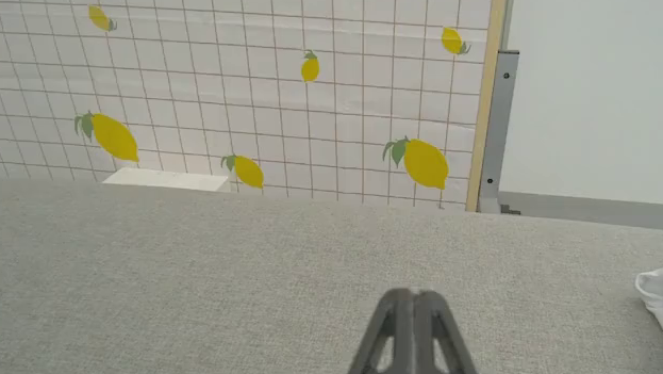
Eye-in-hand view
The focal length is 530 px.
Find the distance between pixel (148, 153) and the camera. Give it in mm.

Around 1082 mm

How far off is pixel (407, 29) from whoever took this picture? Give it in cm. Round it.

Around 87 cm

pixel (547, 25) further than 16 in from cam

Yes

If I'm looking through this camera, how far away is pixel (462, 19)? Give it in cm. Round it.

Around 84 cm

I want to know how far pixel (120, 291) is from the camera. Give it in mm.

Around 341 mm

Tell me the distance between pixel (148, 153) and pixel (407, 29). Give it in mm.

Around 552 mm

